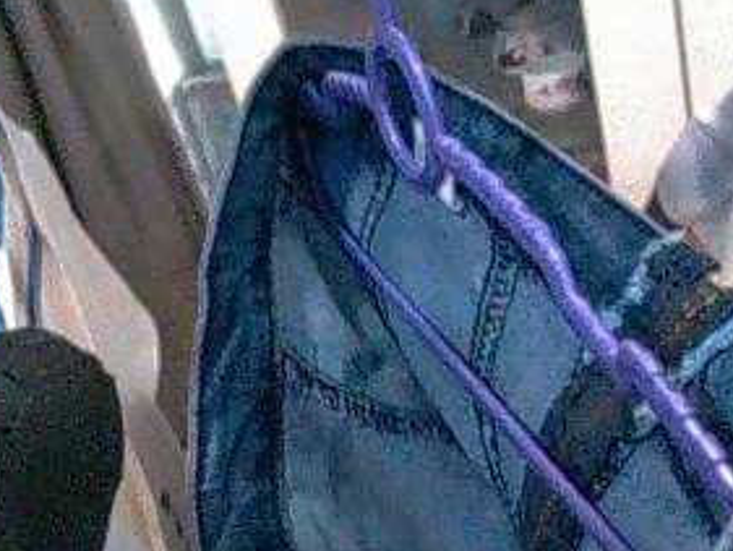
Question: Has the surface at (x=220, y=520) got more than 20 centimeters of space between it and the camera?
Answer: Yes

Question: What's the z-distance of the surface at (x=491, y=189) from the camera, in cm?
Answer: 26.9 centimeters

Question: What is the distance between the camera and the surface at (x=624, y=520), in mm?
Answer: 274 millimeters

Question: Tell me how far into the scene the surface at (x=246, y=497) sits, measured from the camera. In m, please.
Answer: 0.342 meters

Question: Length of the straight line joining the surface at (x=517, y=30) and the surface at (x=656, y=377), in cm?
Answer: 63.5 centimeters

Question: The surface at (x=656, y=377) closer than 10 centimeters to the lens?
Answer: No

